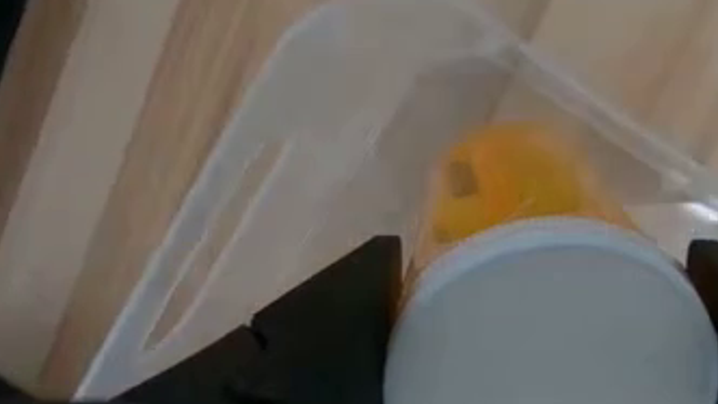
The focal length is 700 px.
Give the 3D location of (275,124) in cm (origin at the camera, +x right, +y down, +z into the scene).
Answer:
(-2.1, -2.1, 19.2)

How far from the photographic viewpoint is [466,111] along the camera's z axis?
18.0 cm

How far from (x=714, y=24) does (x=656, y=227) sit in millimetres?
55

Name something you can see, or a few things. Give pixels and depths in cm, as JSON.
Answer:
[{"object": "capped orange bottle", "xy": [548, 368], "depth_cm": 9.2}]

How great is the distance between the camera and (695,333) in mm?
87

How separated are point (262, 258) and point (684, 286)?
13.6 cm

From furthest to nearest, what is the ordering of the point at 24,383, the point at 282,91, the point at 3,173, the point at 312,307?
the point at 24,383
the point at 3,173
the point at 282,91
the point at 312,307

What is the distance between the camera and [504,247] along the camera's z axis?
88 millimetres

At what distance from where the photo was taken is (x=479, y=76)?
17.6 centimetres

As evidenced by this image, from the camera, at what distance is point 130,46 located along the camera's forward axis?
19.5cm

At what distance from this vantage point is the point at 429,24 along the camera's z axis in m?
0.176

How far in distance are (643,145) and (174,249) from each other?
5.19 inches

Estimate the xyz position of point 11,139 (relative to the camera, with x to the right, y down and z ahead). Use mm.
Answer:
(-93, -18, 211)

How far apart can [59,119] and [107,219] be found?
0.097 feet

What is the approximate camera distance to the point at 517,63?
0.173 meters

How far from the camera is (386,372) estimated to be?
0.317 feet

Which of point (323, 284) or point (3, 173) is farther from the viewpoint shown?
point (3, 173)

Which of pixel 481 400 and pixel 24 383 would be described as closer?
pixel 481 400
